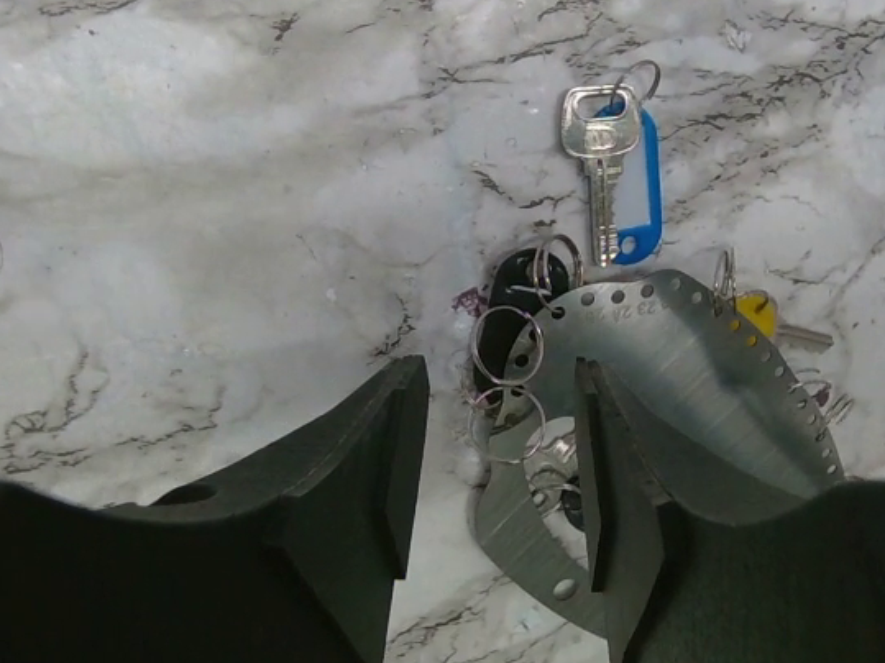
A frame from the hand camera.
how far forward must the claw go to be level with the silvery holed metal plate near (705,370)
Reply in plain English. About 3.4 centimeters, forward only.
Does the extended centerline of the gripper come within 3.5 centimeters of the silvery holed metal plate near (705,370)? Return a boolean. False
